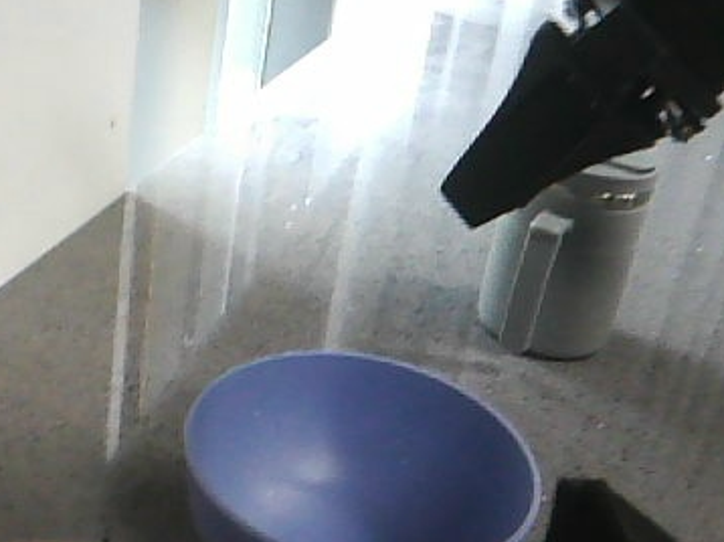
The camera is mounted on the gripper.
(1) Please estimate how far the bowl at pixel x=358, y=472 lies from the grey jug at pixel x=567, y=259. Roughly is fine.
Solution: approximately 22 centimeters
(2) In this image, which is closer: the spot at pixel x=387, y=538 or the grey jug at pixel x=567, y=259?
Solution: the spot at pixel x=387, y=538
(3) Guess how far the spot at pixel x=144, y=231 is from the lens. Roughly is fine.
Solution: approximately 71 centimeters
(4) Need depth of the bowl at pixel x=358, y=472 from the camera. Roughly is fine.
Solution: approximately 47 centimeters
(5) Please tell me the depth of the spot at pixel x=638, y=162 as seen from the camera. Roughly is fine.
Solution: approximately 63 centimeters
